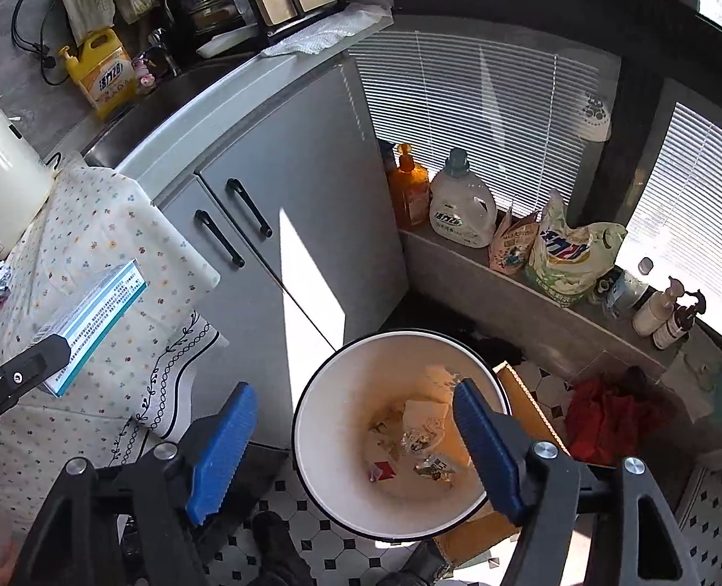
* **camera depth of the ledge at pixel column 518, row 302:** 78.7 cm
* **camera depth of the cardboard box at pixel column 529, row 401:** 53.8 cm
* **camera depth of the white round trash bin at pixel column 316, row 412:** 39.8 cm
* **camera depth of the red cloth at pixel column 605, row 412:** 65.1 cm
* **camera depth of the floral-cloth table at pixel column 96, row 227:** 27.7 cm
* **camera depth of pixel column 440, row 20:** 44.3 cm
